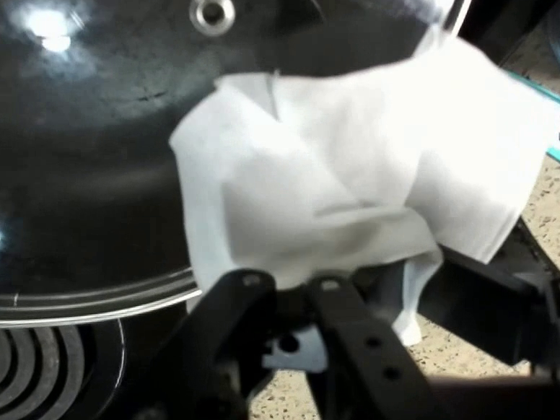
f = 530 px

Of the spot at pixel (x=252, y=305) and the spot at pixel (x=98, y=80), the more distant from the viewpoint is the spot at pixel (x=98, y=80).
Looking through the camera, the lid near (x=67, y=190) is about 190 mm away.
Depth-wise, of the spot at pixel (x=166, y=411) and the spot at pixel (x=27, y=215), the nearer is the spot at pixel (x=166, y=411).
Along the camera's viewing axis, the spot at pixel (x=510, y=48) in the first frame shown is 203 mm out.
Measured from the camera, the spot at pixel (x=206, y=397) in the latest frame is 90 mm away.
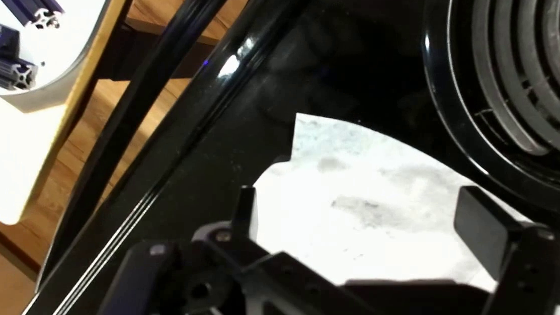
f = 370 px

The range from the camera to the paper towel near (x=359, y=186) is 242 mm.
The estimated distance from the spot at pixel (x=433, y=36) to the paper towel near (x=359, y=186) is 100 mm.
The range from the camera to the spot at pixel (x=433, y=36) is 207 mm.
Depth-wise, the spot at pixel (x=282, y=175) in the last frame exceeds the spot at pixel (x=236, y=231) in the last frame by 134 mm.
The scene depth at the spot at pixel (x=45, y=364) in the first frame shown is 280 mm.
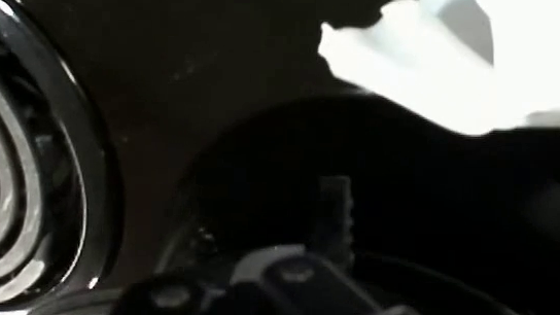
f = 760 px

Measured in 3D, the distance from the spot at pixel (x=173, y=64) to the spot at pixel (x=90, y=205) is 75 mm.
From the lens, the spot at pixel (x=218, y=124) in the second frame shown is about 251 mm away.
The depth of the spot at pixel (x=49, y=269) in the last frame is 335 mm.
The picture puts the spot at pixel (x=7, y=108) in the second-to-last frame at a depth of 397 mm.
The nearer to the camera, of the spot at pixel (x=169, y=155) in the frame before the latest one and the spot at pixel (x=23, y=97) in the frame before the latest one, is the spot at pixel (x=169, y=155) in the frame before the latest one.
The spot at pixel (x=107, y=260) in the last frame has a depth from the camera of 328 mm.
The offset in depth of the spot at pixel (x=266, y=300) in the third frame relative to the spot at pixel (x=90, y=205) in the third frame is -202 mm.
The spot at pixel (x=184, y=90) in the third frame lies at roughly 277 mm from the camera.
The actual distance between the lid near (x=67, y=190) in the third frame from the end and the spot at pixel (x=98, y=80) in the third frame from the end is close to 40 mm.
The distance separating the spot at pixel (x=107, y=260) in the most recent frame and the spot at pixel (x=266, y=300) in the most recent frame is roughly 227 mm.
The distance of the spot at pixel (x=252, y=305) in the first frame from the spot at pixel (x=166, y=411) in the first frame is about 34 mm.
